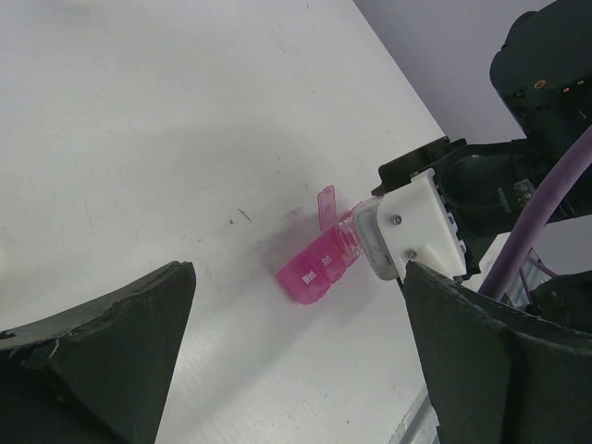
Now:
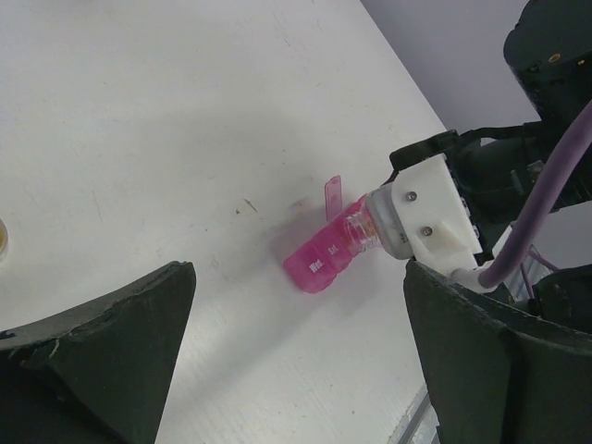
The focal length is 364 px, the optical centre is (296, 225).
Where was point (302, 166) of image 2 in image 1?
[297, 175]
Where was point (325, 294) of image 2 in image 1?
[319, 303]
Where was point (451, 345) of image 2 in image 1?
on the gripper
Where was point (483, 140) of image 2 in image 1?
moved
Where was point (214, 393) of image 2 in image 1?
[206, 405]
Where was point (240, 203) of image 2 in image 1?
[234, 213]
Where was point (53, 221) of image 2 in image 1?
[45, 235]
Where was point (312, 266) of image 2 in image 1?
[305, 278]
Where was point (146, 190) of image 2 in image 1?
[139, 201]
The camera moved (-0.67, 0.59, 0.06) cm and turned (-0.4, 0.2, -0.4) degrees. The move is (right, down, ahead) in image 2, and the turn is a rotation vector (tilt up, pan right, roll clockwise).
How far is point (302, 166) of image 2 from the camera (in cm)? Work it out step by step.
Same point in image 1: (297, 175)
Lens distortion: small
Corrected for the turn = (297, 175) rotated by (0.4, -0.2, 0.4) degrees = (296, 172)
Parallax in x = 296 - 302 = -6 px, too small to triangulate
Depth by eye ≈ 38.2 cm
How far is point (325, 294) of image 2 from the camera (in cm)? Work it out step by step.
Same point in image 1: (319, 303)
Lens distortion: small
Corrected for the turn = (319, 303) rotated by (0.4, -0.2, 0.4) degrees = (317, 300)
Parallax in x = 317 - 325 = -8 px, too small to triangulate
Depth by eye ≈ 32.7 cm
